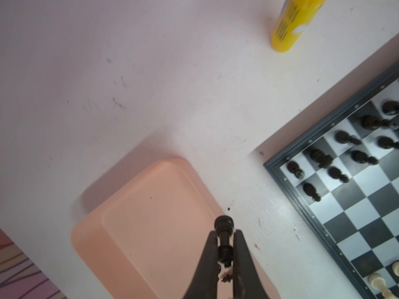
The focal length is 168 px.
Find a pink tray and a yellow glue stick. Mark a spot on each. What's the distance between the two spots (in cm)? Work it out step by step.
Pink tray: at (148, 233), depth ~ 24.8 cm
Yellow glue stick: at (290, 22), depth ~ 13.1 cm
Difference across the image ~ 26.7 cm
Depth difference = 24.8 - 13.1 = 11.7 cm
Total distance = sqrt(difference across the image**2 + depth difference**2) = sqrt(26.7**2 + 11.7**2) = 29.2 cm
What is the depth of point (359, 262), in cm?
20.0
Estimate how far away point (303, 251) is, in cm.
22.8
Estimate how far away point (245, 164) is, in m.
0.21
